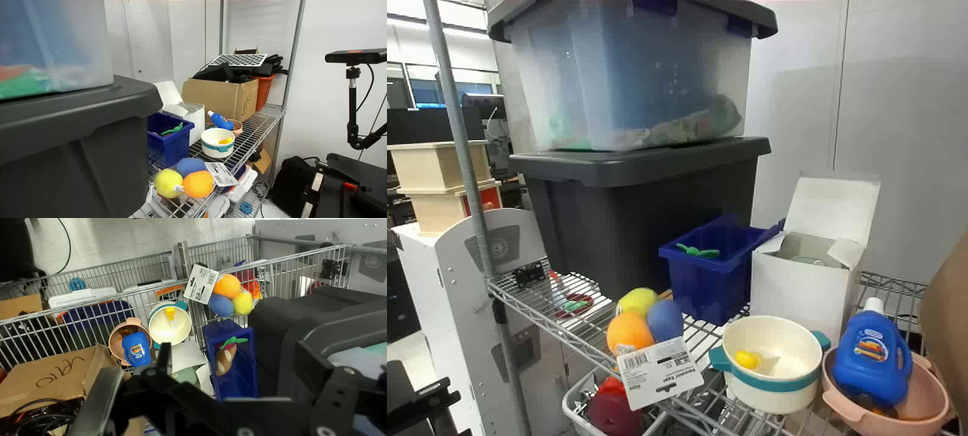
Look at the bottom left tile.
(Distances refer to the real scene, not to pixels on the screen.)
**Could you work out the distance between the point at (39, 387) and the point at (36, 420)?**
About 83 millimetres

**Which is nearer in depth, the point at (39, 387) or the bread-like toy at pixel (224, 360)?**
The point at (39, 387)

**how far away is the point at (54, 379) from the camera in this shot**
About 542 millimetres

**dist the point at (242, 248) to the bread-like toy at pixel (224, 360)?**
About 884 millimetres

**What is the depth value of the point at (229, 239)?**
About 1348 millimetres

